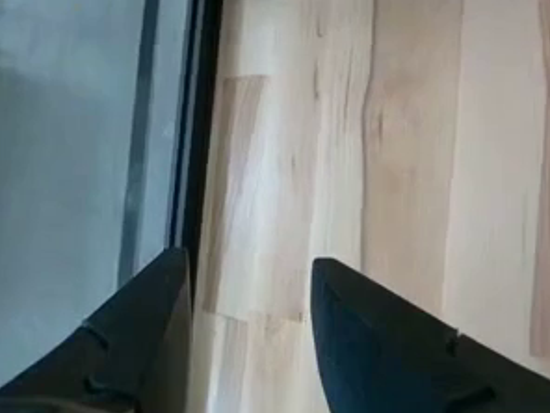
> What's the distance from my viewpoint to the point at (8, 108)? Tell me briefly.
Close to 231.4 cm.
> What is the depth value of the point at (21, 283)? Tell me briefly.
Estimated at 216.2 cm.
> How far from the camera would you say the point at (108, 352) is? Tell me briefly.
Estimated at 6.8 cm.
